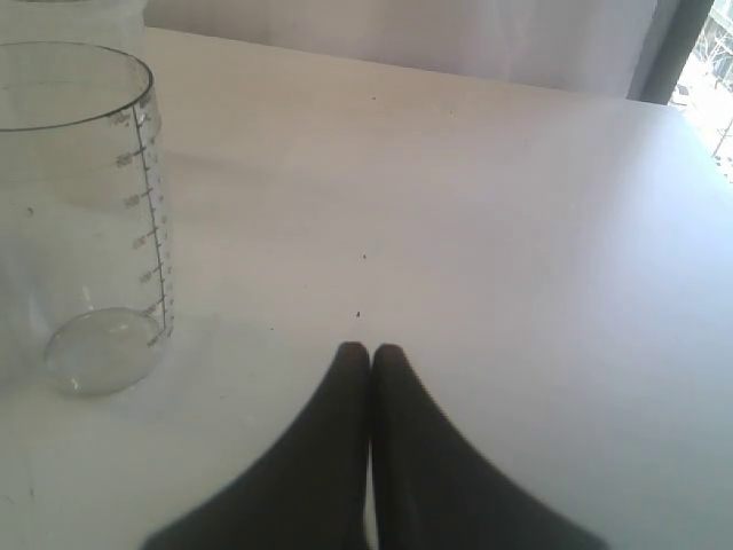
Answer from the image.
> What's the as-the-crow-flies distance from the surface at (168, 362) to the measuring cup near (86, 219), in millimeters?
Close to 93 mm.
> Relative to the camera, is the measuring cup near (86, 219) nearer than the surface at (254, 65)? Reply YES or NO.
YES
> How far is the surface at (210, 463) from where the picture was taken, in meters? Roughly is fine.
The surface at (210, 463) sits about 0.23 m away.
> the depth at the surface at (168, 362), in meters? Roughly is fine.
The camera is 0.27 m from the surface at (168, 362).
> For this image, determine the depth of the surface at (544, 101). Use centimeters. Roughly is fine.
Looks like 62 cm.
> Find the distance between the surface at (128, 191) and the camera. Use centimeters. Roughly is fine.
It's roughly 22 cm from the lens.
